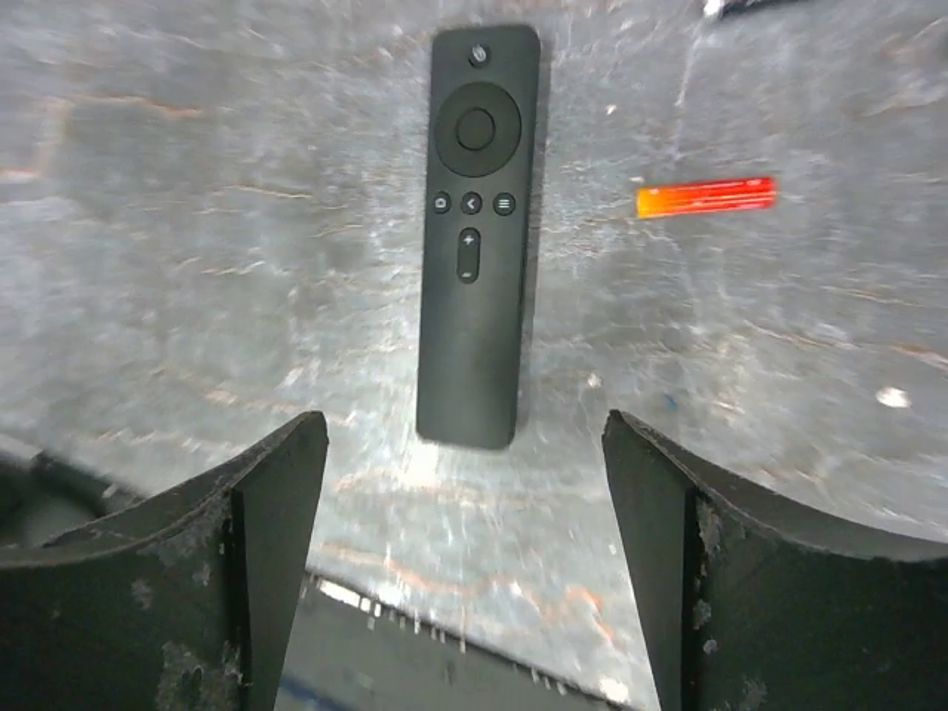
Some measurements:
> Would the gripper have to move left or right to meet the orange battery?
right
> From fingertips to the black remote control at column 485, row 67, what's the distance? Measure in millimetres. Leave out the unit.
126
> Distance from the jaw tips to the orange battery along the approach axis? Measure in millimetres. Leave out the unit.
76
